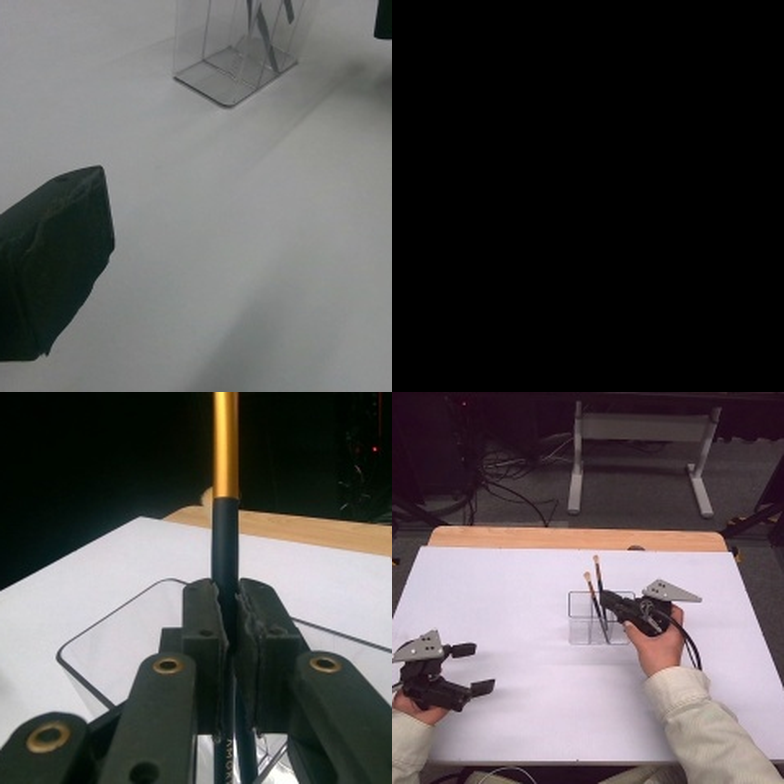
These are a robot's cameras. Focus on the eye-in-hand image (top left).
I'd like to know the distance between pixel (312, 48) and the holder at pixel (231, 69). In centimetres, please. 16.2
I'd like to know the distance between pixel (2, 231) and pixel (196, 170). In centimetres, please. 16.8
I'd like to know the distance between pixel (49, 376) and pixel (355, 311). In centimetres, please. 14.2
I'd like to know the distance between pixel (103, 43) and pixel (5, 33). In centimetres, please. 7.2
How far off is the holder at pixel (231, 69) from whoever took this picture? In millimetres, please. 260
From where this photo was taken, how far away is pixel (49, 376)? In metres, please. 0.147
